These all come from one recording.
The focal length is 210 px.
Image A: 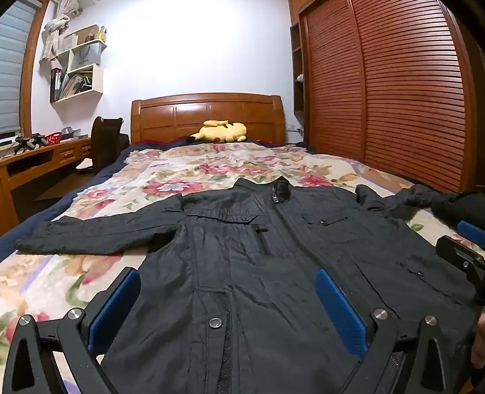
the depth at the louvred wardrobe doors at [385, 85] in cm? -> Around 77.4 cm.
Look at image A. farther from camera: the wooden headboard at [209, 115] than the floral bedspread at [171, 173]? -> Yes.
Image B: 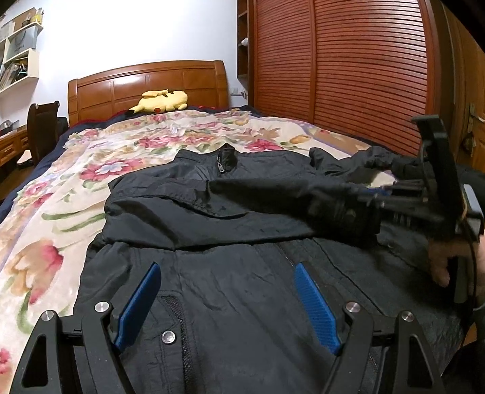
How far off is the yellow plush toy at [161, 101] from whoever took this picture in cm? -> Around 135.1 cm.
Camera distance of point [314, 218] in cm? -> Around 26.1 cm.
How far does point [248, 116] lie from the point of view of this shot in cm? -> Around 127.8 cm.
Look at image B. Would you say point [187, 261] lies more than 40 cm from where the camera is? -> No.
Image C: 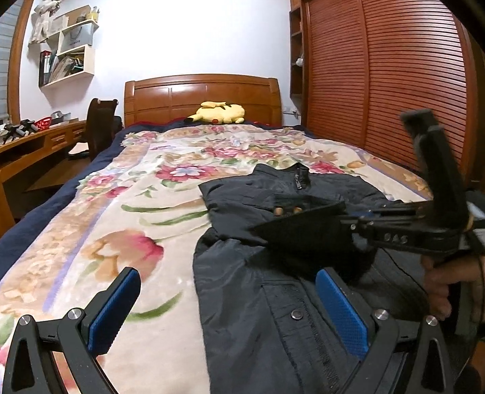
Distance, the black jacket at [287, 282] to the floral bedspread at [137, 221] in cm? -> Around 30.1 cm.
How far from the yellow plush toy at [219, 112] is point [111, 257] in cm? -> Around 145.9 cm.
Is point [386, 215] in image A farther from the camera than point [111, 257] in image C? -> Yes.
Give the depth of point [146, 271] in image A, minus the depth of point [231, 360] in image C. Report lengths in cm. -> 9.7 cm.
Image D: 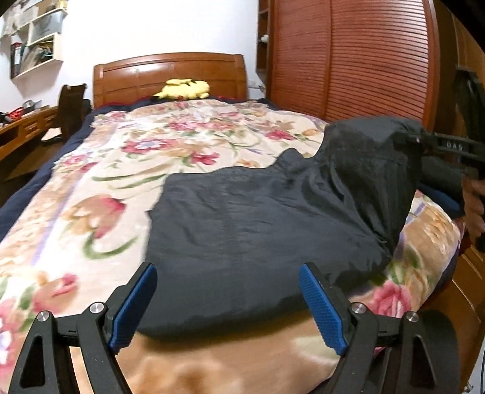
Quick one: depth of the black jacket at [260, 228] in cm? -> Around 25.1 cm.
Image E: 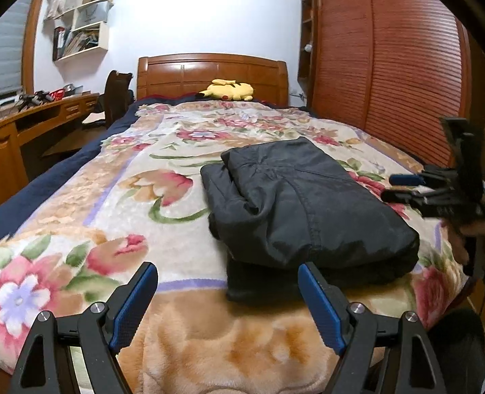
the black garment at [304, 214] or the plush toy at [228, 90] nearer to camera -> The black garment.
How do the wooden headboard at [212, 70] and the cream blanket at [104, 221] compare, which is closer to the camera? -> The cream blanket.
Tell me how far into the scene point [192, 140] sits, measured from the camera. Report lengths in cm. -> Around 65.1 cm.
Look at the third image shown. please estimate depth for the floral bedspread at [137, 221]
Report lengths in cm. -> Around 37.5 cm.
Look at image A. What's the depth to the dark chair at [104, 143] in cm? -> Around 108.7 cm.
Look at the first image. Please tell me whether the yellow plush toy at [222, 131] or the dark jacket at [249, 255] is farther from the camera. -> The yellow plush toy.
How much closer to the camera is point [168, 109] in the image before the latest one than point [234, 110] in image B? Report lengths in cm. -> 25.3 cm.
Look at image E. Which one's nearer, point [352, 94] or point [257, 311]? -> Point [257, 311].
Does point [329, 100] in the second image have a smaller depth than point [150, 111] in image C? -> Yes.
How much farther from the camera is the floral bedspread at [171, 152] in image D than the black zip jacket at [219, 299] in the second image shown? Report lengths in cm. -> 42.3 cm.
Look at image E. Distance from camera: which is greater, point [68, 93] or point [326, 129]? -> Point [68, 93].
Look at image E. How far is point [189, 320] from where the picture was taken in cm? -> Around 14.3 cm.
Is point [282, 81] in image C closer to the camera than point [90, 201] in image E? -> No.
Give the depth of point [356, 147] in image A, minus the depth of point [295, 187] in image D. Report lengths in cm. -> 75.6 cm.
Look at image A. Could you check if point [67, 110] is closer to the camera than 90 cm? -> No.
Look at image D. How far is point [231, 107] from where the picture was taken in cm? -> Around 143.4 cm.
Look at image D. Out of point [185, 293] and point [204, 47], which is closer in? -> Point [185, 293].
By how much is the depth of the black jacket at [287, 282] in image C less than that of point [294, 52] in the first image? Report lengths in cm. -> 146.8 cm.
